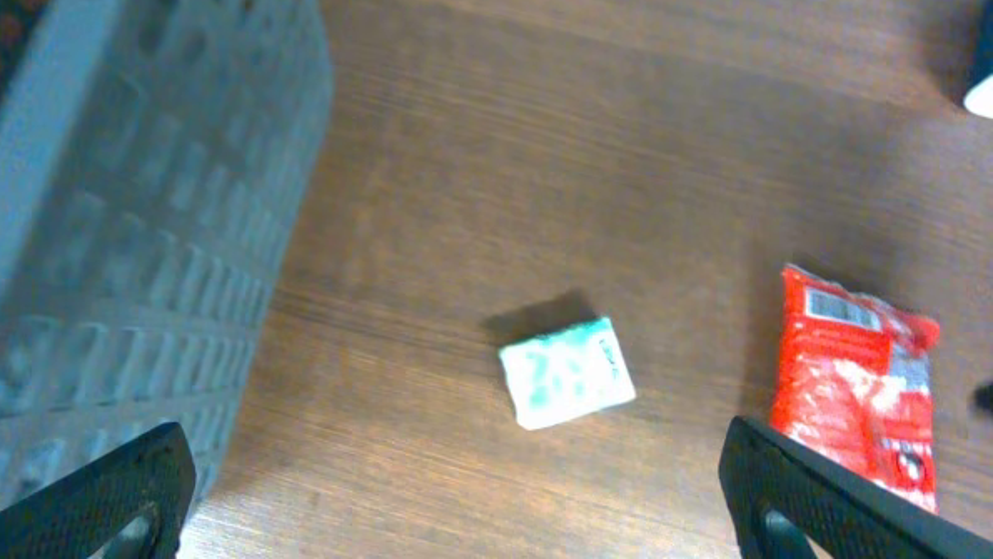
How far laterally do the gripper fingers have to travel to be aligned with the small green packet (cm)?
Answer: right: 6.6 centimeters
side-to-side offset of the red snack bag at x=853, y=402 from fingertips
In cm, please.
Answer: right: 24.2 centimeters
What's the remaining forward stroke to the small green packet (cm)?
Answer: about 20.9 centimeters
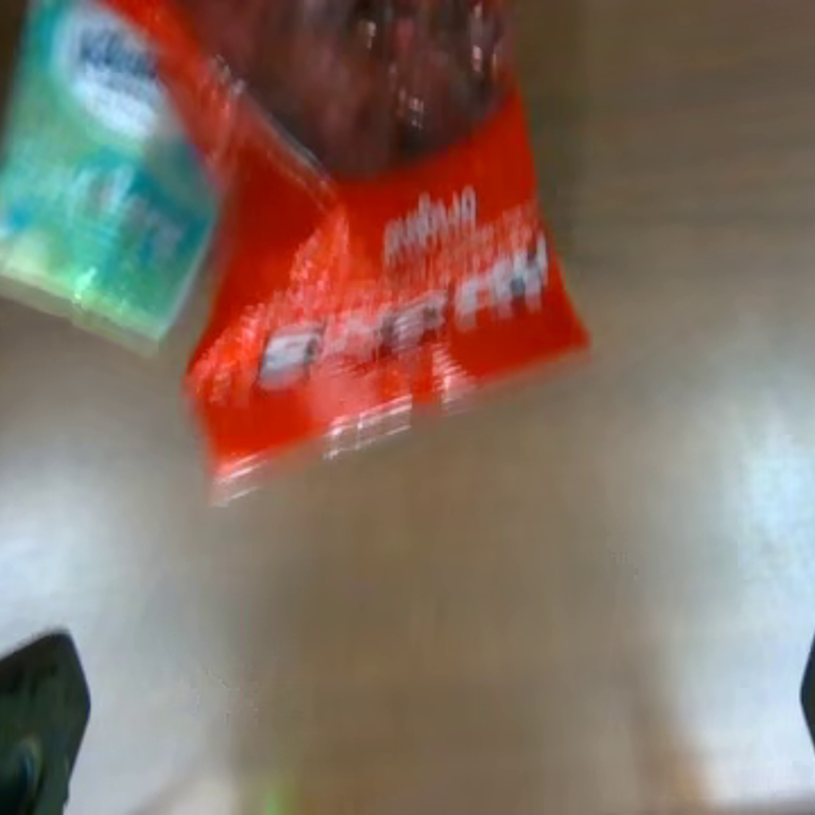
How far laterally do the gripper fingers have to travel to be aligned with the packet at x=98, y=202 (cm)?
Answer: left: 8.6 centimeters
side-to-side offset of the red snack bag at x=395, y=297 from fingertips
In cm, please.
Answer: left: 1.3 centimeters
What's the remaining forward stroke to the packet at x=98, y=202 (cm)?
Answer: about 11.3 centimeters
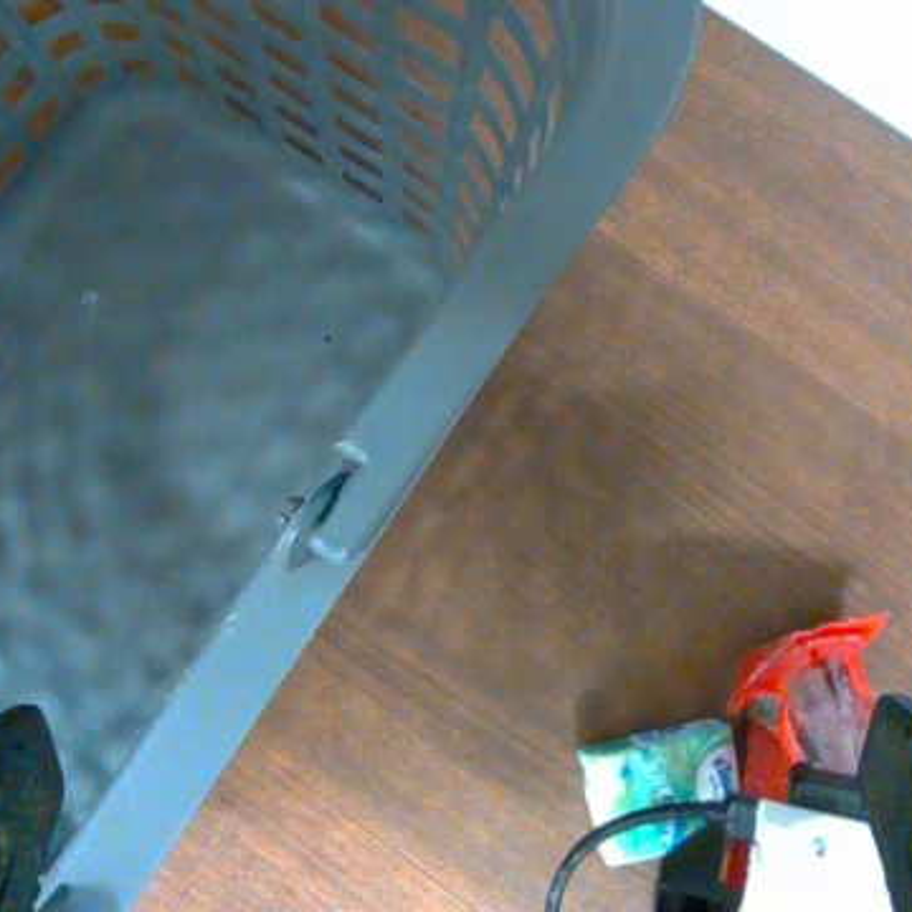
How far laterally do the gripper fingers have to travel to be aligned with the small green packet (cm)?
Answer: right: 9.1 centimeters
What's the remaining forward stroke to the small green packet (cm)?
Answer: about 22.3 centimeters
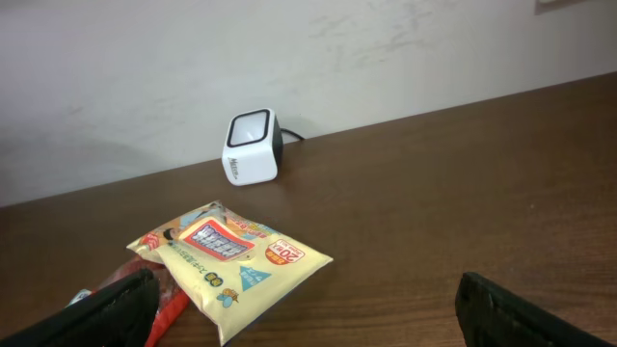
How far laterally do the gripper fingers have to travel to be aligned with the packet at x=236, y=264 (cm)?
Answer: left: 6.9 centimeters
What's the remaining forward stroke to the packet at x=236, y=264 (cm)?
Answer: about 16.8 centimeters
